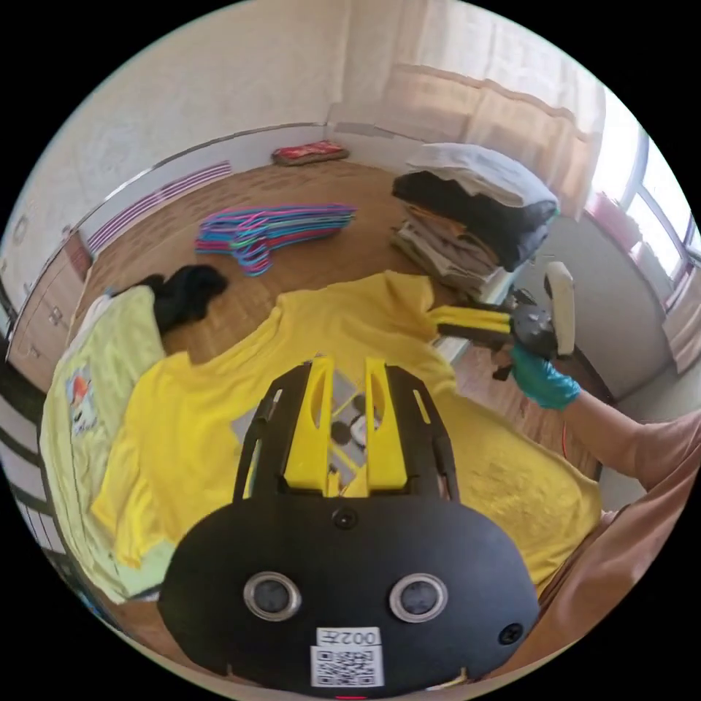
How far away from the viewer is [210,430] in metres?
0.277

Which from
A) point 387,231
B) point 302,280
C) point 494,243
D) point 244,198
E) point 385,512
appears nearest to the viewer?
point 385,512

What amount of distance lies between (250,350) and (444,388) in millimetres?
393

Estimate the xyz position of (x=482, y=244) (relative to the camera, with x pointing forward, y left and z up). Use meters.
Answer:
(0.395, -0.308, 0.267)

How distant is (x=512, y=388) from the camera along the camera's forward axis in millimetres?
1086

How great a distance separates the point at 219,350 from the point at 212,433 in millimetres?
188

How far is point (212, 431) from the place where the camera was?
0.909 ft

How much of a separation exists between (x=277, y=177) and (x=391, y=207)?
102.2cm

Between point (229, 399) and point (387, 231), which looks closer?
point (229, 399)

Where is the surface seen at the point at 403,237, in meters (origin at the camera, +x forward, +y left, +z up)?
(0.582, -0.158, 0.378)

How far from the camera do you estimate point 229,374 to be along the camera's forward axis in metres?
0.349

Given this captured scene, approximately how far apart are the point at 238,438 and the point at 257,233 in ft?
1.424

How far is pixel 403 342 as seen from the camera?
0.401 metres

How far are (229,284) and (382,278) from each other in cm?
42.0

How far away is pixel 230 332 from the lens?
1.350ft

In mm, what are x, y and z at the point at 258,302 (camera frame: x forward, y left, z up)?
(462, 233, 132)

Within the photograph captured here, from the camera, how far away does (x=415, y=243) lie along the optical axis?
561 mm

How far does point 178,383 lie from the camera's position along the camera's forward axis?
0.986ft

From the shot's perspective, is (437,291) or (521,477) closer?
(521,477)

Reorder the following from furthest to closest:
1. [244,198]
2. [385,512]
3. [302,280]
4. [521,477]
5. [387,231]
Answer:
1. [244,198]
2. [387,231]
3. [302,280]
4. [521,477]
5. [385,512]

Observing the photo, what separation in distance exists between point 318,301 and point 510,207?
1.538ft

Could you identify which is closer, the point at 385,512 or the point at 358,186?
the point at 385,512

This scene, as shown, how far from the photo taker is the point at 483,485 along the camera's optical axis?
10.45 inches
